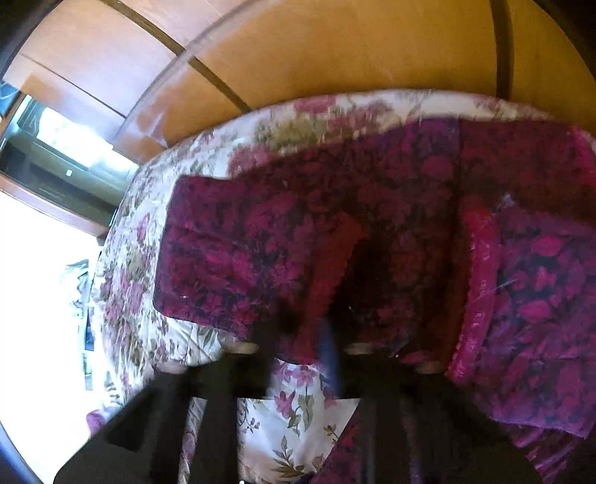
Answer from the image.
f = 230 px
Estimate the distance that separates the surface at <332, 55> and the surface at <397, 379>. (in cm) approx. 28.5 centimetres
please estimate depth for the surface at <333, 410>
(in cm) approx. 9.5 centimetres
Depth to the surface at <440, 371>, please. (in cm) approx. 6.2 centimetres
